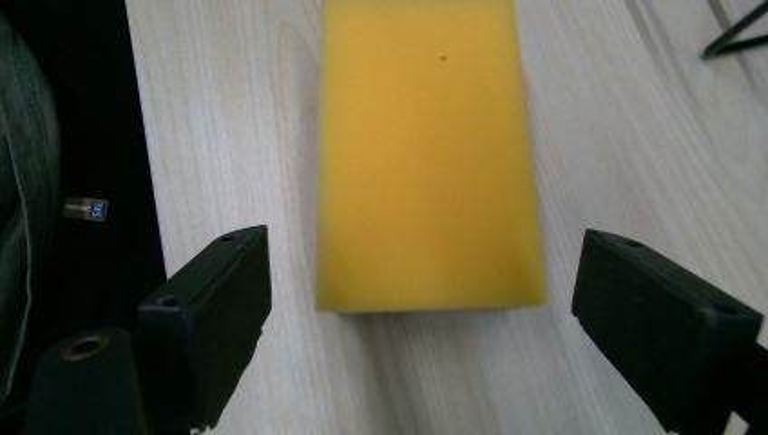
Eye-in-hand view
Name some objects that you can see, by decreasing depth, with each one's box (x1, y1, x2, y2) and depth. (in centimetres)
- black metal stand: [703, 0, 768, 60]; 17.2 cm
- yellow sponge block: [315, 0, 545, 312]; 12.3 cm

